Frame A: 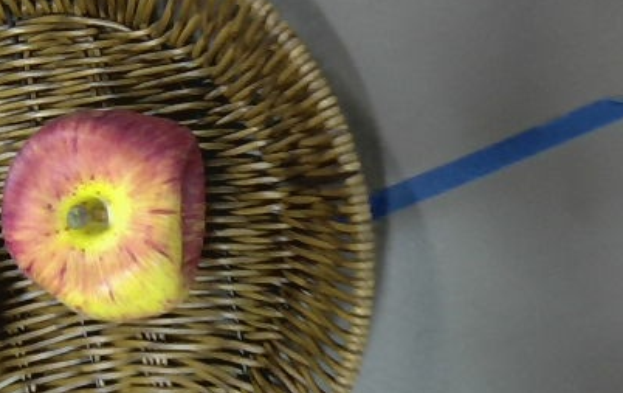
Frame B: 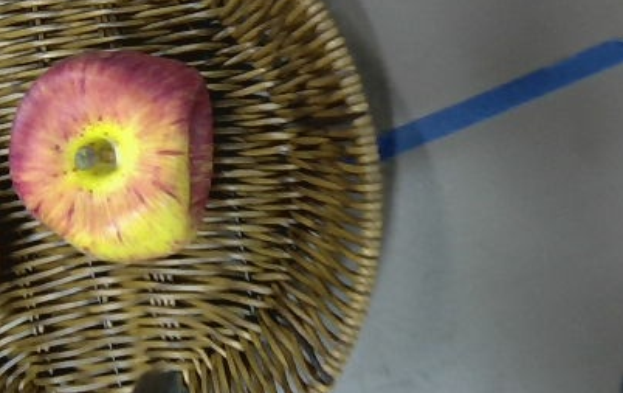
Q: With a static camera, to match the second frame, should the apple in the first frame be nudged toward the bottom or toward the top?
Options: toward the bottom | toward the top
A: toward the top
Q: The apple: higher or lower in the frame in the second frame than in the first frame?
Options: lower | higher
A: higher
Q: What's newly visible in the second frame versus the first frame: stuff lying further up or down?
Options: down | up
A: down
